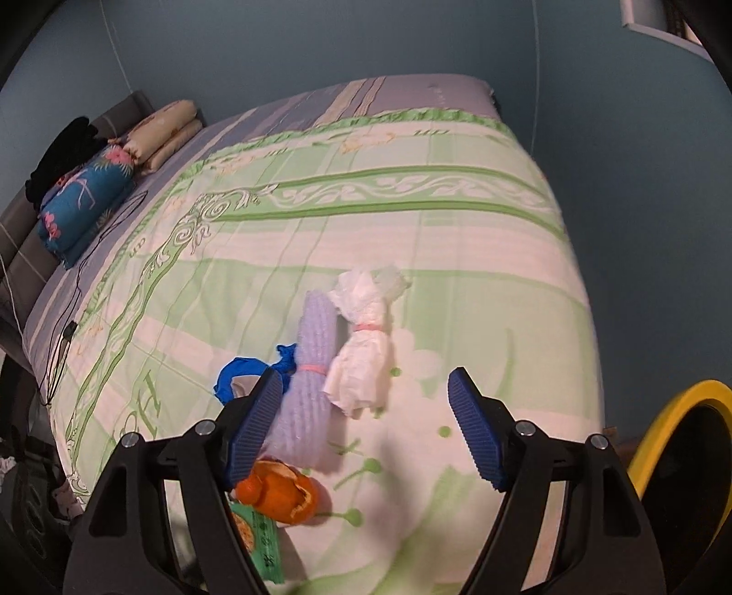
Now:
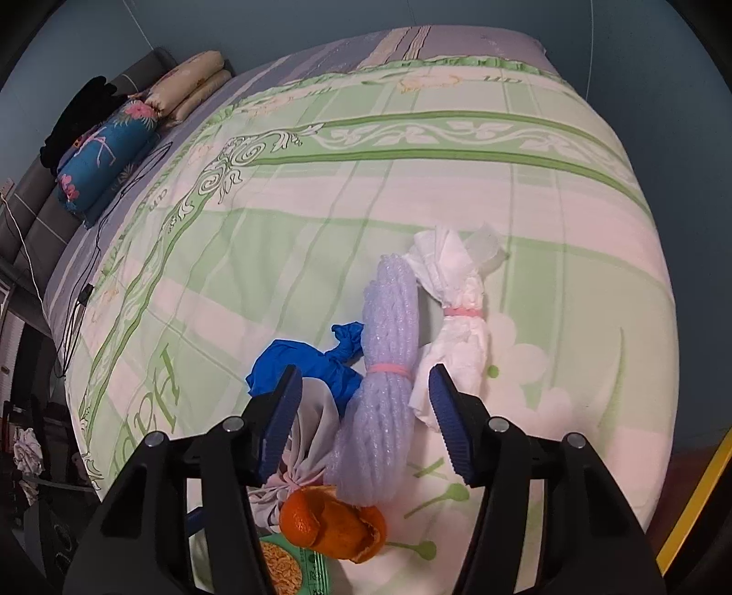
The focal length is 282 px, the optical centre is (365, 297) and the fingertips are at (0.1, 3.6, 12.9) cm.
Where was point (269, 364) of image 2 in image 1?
[229, 374]
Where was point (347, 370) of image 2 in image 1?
[286, 376]
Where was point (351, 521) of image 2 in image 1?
[288, 486]
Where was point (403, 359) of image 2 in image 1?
[320, 361]
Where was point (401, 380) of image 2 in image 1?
[318, 376]
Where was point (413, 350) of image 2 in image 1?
[329, 355]
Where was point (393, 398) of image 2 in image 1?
[311, 387]
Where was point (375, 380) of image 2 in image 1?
[300, 377]
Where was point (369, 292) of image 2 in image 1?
[301, 319]
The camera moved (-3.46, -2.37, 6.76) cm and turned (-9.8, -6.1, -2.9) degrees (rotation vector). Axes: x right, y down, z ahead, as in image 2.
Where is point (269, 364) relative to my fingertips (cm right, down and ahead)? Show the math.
Match in image 1: (229, 374)
Lens distortion: too large to triangulate
Depth by eye ≈ 17.8 cm
Right of the camera ≈ -6.5 cm
Down from the camera ≈ 4.5 cm
Offset = (right, down, depth) - fingertips = (-6.5, 4.5, 17.8) - (0.1, 3.6, 12.9) = (-6.6, 0.9, 4.9) cm
Would the fingertips close on that exact spot? no
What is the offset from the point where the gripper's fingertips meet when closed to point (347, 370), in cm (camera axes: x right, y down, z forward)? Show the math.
Match in image 1: (286, 376)
Lens distortion: small
With the camera's turn undone = (286, 376) rotated by (9.8, 6.1, 2.9) degrees = (317, 322)
Shift in y = 322 - 370 = -48 px
Pixels from centre = 322 - 297 = 25 px
Depth = (focal length * move down - pixels from centre * move ahead) / shift = (282 * (-2.37) - 25 * 6.76) / (-48) = (-668.34 - 169) / (-48) = -837.34 / (-48) = 17.4 cm
Right of the camera = (x - centre x) * depth / focal length = (347 - 365) * 17.4 / 282 = -1.1 cm
Down from the camera = (y - centre y) * depth / focal length = (370 - 297) * 17.4 / 282 = 4.5 cm
Offset = (right, down, depth) - fingertips = (-1.1, 4.5, 17.4) - (0.1, 3.6, 12.9) = (-1.2, 0.9, 4.5) cm
Would the fingertips close on that exact spot? no
